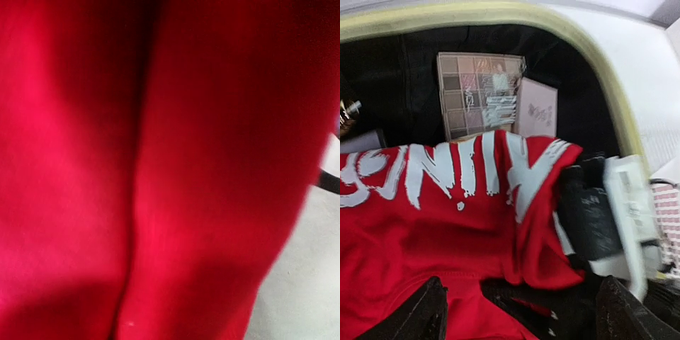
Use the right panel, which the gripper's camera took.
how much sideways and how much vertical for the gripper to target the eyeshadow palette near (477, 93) left 0.047 m / up 0.053 m
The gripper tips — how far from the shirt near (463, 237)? approx. 0.074 m
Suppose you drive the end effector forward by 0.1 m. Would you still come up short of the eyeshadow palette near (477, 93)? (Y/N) Y
